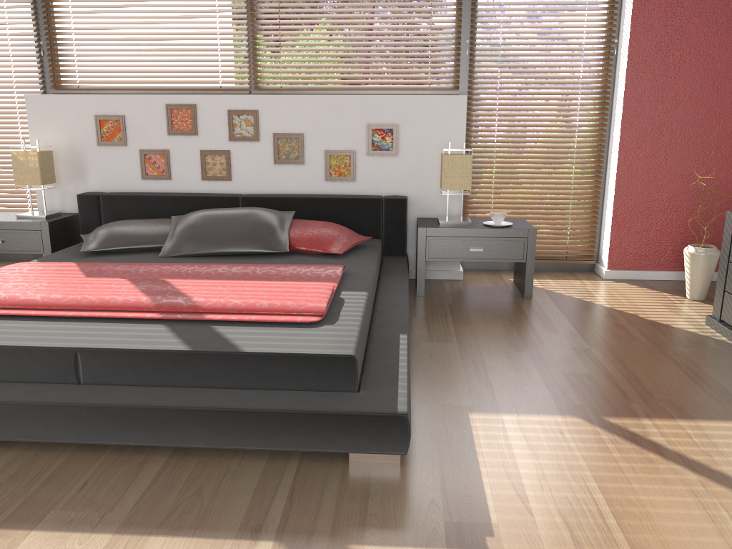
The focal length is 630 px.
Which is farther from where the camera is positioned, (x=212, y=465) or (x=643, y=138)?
(x=643, y=138)

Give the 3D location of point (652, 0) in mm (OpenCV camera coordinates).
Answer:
(1763, -1689, 3905)

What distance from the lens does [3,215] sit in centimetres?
418

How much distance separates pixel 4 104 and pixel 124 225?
69.5 inches

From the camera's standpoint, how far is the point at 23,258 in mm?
4779

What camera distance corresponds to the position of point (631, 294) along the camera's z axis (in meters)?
3.94

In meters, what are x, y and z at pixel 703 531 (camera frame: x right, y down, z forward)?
(0.88, 0.67, 1.65)

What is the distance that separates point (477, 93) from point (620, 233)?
1.35m

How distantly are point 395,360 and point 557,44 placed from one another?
2.83 meters

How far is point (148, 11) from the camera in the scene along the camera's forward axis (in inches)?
169

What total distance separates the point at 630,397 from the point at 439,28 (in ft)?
9.26

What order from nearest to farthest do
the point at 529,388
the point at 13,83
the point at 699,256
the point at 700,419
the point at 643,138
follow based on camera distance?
1. the point at 700,419
2. the point at 529,388
3. the point at 699,256
4. the point at 643,138
5. the point at 13,83

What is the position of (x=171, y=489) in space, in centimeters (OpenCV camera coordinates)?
(-56, 62, 183)

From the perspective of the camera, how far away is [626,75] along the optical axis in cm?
401

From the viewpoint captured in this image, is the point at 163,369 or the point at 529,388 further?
the point at 529,388

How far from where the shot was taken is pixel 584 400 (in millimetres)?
2428

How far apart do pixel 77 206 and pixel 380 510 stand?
347cm

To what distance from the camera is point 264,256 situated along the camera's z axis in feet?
11.4

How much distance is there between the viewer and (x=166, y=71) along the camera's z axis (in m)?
4.36

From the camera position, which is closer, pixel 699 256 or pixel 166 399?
pixel 166 399

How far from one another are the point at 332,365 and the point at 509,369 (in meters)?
1.01

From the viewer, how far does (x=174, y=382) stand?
6.82 feet

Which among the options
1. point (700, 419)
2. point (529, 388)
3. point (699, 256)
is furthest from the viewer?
point (699, 256)
